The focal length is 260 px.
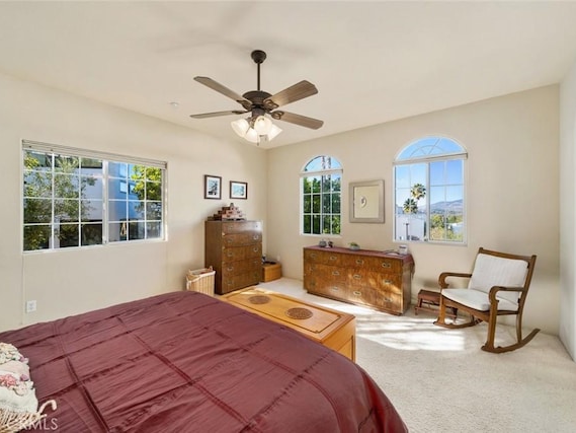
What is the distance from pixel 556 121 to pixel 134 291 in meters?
5.50

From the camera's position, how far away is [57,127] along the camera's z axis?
2.94 metres

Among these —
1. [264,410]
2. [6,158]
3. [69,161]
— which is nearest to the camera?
[264,410]

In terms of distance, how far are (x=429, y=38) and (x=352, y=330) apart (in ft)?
8.05

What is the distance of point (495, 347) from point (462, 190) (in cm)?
186

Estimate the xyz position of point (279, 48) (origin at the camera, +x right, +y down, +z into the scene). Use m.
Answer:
(-0.07, -1.43, 2.17)

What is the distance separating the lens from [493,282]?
111 inches

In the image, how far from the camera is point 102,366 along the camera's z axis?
1.19 metres

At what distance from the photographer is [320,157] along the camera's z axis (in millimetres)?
4810

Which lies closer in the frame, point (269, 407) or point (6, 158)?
point (269, 407)

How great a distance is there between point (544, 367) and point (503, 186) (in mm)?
1910

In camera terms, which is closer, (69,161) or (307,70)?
(307,70)

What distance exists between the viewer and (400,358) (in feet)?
7.77

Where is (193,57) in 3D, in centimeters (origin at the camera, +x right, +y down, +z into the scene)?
(-85, -144, 231)

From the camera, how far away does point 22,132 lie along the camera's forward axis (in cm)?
274

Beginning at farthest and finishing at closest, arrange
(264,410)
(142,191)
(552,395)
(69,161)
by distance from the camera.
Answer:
1. (142,191)
2. (69,161)
3. (552,395)
4. (264,410)

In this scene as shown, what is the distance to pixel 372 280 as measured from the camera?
355 centimetres

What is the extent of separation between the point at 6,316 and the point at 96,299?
758 millimetres

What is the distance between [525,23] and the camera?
6.22 ft

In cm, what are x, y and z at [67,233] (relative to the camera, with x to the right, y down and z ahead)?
(-268, 21, 312)

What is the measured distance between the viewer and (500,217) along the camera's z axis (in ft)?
10.1

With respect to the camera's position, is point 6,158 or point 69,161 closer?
point 6,158

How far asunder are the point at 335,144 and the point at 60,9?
3.66 metres
